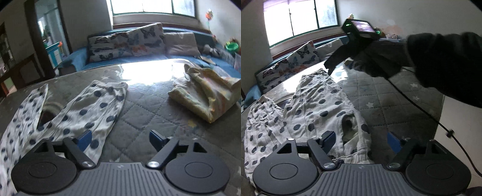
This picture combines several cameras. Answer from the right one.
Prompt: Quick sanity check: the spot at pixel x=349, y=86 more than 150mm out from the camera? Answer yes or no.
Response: yes

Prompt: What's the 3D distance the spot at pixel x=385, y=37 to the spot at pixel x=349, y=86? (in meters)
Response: 2.087m

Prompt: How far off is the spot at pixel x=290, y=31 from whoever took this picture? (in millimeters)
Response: 1812mm

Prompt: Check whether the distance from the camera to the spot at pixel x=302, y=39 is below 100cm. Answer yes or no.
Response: no

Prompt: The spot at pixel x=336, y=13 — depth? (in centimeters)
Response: 232.9cm

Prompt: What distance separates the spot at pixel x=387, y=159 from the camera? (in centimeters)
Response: 15.4cm

